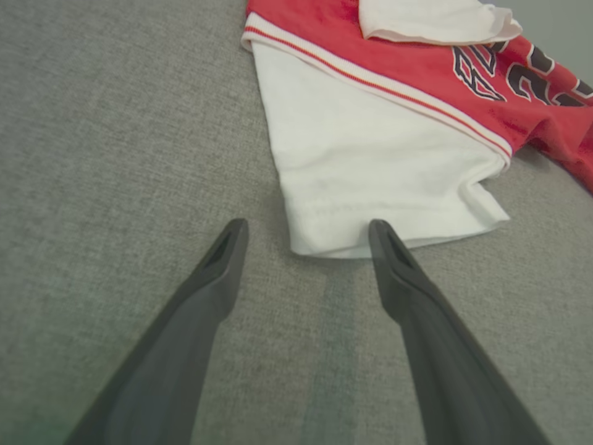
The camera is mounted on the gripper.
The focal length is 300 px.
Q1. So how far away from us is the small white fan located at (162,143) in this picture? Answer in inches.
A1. The camera can't see the small white fan from here.

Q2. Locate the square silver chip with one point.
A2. This photo doesn't show any square silver chip.

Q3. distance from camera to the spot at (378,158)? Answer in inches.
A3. 5.5 in.

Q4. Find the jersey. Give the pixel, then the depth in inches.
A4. (374,155), 5.5 in

